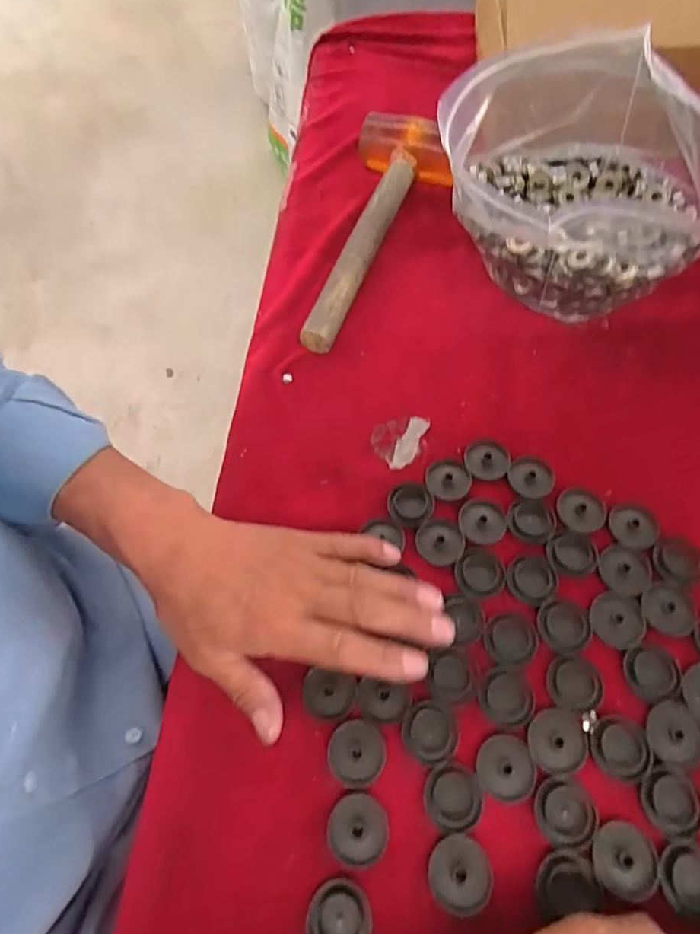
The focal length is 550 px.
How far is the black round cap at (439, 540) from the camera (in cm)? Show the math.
Edges: (414, 543), (465, 543)
True span ≈ 3.5 cm
Apparent span = 465 - 414 = 51 px
Depth = focal length × true span / apparent span = 550 × 3.5 / 51 = 37.7 cm
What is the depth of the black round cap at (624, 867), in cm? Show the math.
Edges: (624, 820), (624, 902)
True span ≈ 4.3 cm
Apparent span = 902 - 820 = 82 px
Depth = focal length × true span / apparent span = 550 × 4.3 / 82 = 28.8 cm
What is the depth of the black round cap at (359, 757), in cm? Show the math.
Edges: (355, 719), (355, 788)
True span ≈ 4.0 cm
Apparent span = 788 - 719 = 69 px
Depth = focal length × true span / apparent span = 550 × 4.0 / 69 = 31.9 cm
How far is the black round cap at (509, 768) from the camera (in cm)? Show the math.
Edges: (506, 733), (506, 802)
True span ≈ 3.9 cm
Apparent span = 802 - 733 = 69 px
Depth = focal length × true span / apparent span = 550 × 3.9 / 69 = 31.1 cm
